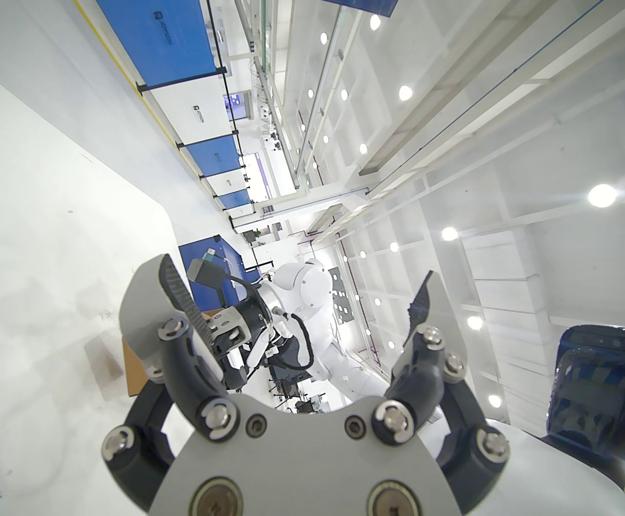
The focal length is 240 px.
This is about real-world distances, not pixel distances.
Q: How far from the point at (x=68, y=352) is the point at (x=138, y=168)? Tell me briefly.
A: Just about 8.4 feet.
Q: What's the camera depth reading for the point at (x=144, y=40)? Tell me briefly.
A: Roughly 7.2 feet.
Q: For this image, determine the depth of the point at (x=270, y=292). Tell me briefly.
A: 1.2 feet, roughly.
